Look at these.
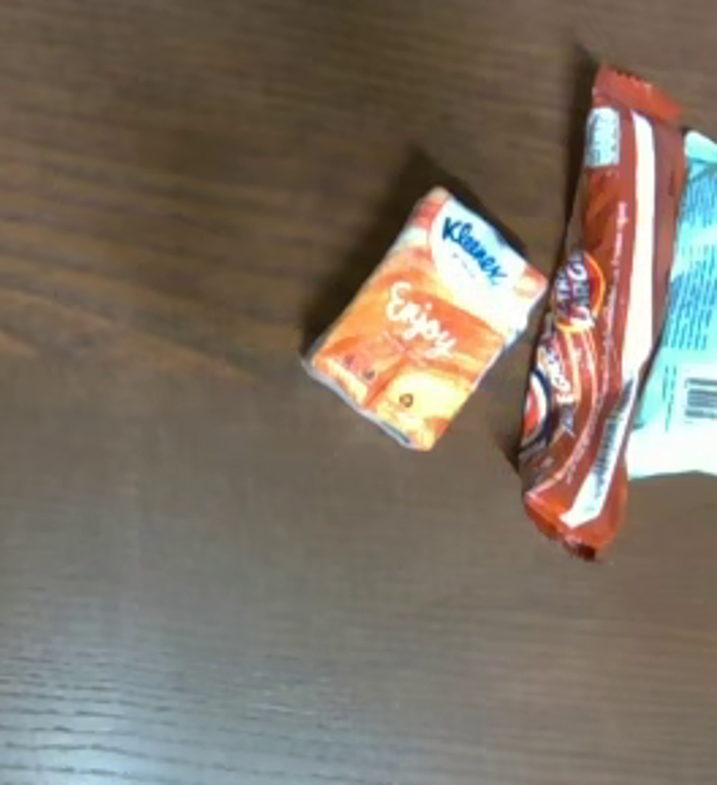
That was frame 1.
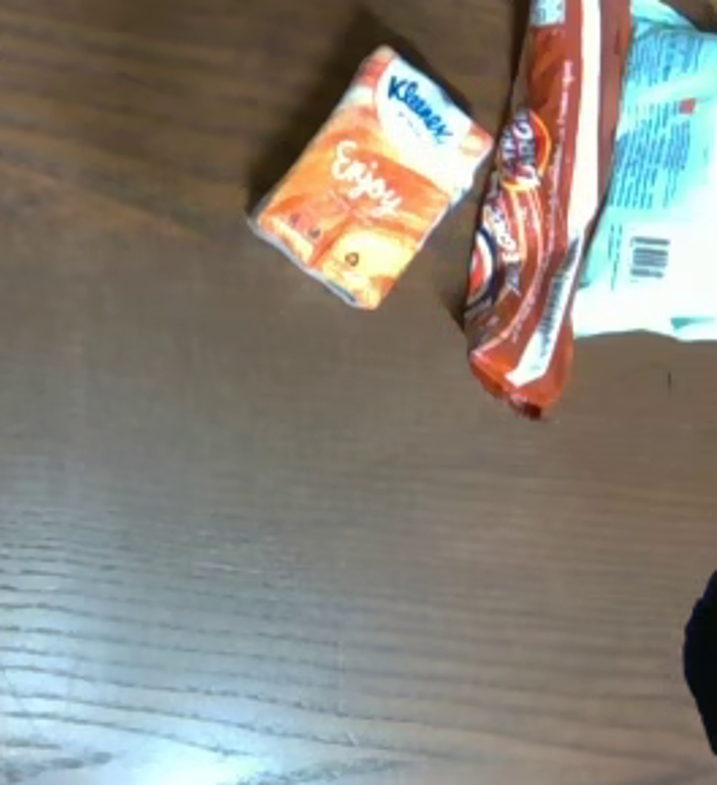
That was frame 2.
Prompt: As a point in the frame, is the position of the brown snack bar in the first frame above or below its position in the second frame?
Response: Below.

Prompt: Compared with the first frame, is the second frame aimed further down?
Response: Yes.

